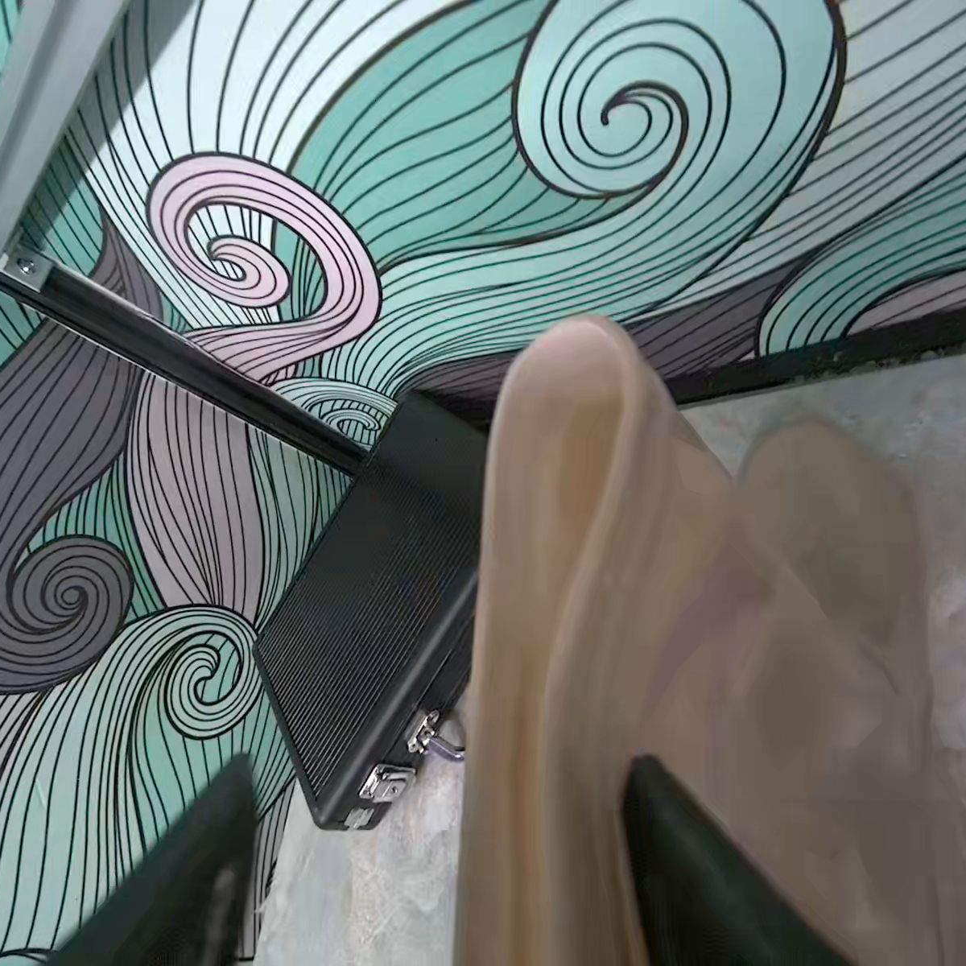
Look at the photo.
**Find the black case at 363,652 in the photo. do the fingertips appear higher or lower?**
Lower.

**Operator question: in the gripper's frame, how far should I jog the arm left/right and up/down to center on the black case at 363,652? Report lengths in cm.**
Left 5.8 cm; down 22.3 cm.

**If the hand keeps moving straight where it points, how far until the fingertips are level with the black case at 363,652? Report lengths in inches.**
10.5 in.

